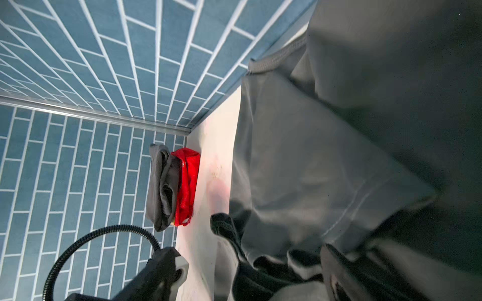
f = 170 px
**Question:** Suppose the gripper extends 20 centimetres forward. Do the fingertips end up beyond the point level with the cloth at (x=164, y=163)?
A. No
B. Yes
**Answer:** A.

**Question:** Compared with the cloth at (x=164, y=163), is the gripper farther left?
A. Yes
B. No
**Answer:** B.

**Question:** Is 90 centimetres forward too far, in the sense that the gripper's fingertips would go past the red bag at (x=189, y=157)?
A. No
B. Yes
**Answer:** B.

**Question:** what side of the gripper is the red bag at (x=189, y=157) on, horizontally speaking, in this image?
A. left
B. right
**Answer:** A.

